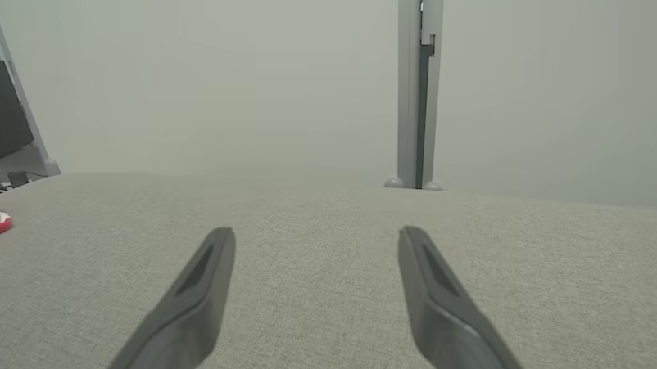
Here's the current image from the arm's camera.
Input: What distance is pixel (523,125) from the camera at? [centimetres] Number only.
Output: 69.6
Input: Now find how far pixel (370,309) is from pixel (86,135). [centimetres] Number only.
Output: 102.3
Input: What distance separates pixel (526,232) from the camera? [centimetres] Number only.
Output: 35.8
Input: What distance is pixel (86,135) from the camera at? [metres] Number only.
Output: 1.020
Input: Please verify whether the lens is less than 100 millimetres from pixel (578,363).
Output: no
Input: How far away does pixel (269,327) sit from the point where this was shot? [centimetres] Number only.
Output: 25.8
